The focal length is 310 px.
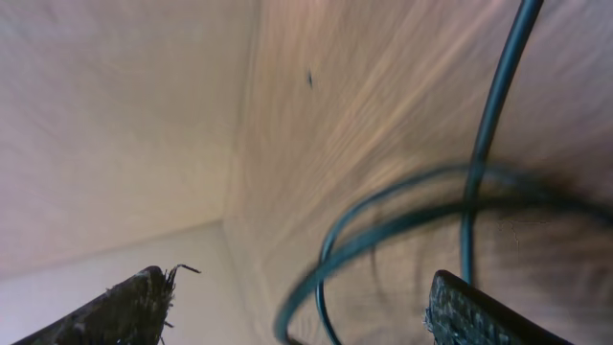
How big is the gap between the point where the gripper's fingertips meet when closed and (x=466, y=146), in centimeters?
7.7

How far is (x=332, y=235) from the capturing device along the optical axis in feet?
0.761

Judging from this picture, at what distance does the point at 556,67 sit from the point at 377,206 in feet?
0.344

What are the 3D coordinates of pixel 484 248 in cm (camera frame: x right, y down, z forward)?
(6.8, 2.9, 11.7)

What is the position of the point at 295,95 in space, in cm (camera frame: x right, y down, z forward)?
(-0.6, -5.7, 23.4)

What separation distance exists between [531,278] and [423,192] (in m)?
0.050

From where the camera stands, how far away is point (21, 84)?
0.814 ft

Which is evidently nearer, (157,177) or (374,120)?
(374,120)

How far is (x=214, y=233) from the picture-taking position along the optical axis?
37.04 inches

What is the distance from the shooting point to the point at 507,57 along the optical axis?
0.094 metres

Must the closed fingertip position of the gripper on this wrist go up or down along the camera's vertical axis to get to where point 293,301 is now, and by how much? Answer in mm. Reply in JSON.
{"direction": "down", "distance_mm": 122}

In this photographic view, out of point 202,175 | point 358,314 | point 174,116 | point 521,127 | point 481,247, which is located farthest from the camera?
point 202,175

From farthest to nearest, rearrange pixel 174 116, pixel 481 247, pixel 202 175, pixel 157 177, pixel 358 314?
pixel 202 175 → pixel 157 177 → pixel 174 116 → pixel 358 314 → pixel 481 247

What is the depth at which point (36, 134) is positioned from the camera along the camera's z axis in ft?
1.000

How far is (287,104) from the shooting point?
25.2 cm

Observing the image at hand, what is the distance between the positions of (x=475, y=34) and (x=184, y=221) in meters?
0.800

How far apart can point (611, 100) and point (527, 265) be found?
0.185 ft

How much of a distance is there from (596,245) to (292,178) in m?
0.215

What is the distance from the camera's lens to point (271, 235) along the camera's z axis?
0.390 m

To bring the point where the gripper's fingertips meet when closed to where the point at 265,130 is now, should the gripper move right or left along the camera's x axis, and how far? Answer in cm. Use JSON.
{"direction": "left", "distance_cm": 3.8}

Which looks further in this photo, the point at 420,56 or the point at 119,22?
the point at 119,22

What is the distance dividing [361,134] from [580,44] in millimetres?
101

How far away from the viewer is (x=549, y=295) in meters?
0.099

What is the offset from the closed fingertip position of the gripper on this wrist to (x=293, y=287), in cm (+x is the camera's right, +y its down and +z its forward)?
(-1.1, 9.9, 26.5)

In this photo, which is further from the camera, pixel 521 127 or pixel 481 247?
pixel 481 247

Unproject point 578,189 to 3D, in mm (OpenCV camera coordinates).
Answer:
(76, 5, 85)

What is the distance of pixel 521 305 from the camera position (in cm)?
10.8
